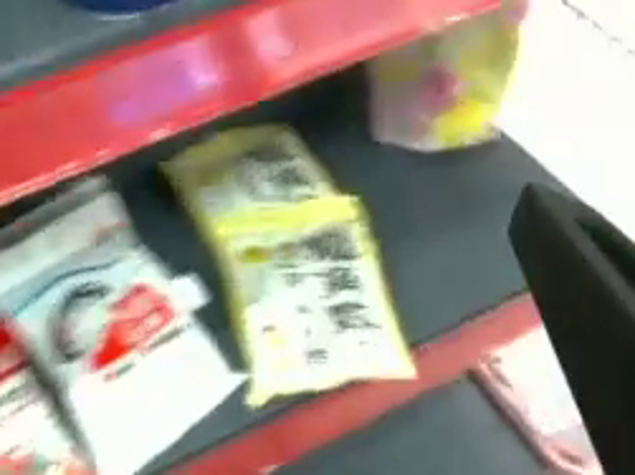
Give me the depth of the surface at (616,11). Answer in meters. 0.808 m
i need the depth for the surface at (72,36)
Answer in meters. 0.316 m
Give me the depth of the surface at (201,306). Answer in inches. 28.5 in
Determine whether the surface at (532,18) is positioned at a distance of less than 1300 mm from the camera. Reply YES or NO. YES
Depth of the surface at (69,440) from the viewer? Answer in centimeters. 62.2 cm
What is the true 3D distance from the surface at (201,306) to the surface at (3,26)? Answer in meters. 0.431 m
